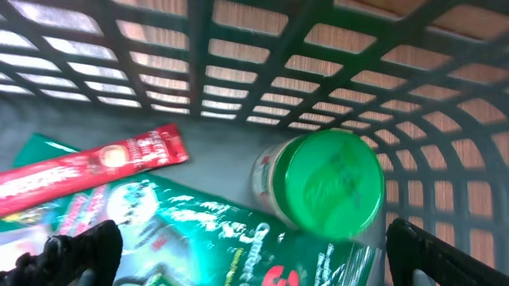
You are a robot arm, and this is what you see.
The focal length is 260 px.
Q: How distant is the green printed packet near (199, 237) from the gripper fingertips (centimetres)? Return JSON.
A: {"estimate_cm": 12.4}
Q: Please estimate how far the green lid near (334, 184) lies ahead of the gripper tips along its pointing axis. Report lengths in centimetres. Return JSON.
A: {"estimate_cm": 5.4}
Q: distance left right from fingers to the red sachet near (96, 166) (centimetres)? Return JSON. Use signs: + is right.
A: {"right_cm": -11.8}
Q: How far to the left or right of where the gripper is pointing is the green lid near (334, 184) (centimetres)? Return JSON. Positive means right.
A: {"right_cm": 4.7}
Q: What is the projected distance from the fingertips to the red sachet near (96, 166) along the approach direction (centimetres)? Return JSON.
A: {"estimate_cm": 9.3}
